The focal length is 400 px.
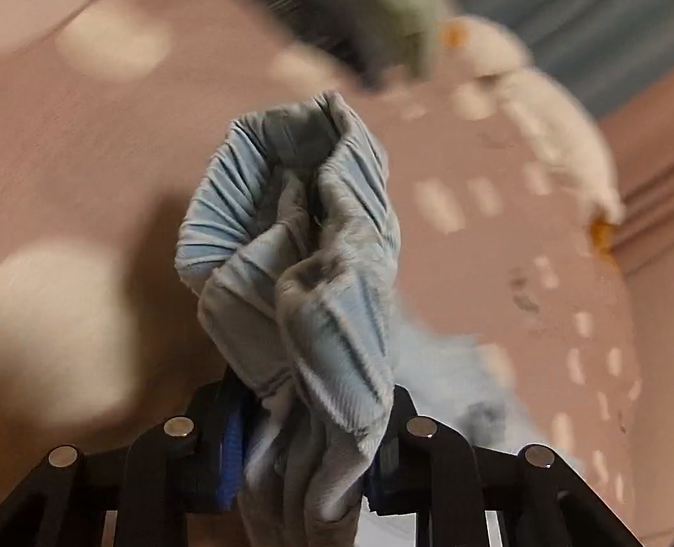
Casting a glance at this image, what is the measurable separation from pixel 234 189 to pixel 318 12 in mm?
326

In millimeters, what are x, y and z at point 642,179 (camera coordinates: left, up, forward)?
(-1312, 372, 1283)

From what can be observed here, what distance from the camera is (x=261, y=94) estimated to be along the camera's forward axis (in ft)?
0.911

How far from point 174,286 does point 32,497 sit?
0.410 ft

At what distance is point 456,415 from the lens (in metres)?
0.252

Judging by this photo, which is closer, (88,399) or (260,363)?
(260,363)

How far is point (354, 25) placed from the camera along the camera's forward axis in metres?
0.362

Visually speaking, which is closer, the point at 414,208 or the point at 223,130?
the point at 223,130

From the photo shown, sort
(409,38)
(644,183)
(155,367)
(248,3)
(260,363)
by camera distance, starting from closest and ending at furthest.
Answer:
(260,363)
(155,367)
(248,3)
(409,38)
(644,183)

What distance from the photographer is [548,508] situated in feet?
0.177

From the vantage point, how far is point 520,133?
667 mm

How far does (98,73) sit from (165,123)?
5.3 centimetres

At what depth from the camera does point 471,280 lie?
403 millimetres

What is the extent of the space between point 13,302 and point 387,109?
1.429 feet

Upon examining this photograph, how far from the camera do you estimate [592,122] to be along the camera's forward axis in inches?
48.70

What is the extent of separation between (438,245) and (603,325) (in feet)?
2.232

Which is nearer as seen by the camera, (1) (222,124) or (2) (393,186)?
(1) (222,124)

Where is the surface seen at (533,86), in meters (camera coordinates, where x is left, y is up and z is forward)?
(-0.494, 0.449, 0.816)

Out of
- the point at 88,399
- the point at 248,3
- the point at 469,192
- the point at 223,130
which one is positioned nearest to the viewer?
the point at 88,399

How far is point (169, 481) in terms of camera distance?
2.44 inches

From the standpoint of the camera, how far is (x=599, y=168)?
31.93 inches

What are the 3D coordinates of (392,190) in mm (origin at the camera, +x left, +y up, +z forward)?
(-52, 76, 360)

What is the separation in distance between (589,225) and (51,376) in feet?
3.634
